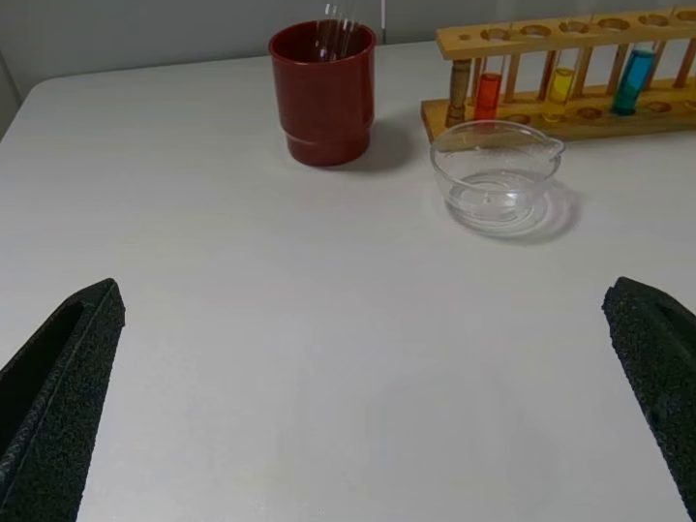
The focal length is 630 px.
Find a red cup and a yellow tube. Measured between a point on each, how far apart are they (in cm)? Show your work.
Red cup: at (322, 90), depth ~ 45.8 cm
Yellow tube: at (563, 76), depth ~ 49.2 cm
Offset across the image ~ 19.3 cm
Depth offset = 49.2 - 45.8 = 3.4 cm
Total distance = sqrt(offset across the image**2 + depth offset**2) = sqrt(19.3**2 + 3.4**2) = 19.6 cm
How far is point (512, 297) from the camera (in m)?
0.390
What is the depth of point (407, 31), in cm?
66.9
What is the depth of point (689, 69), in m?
0.557
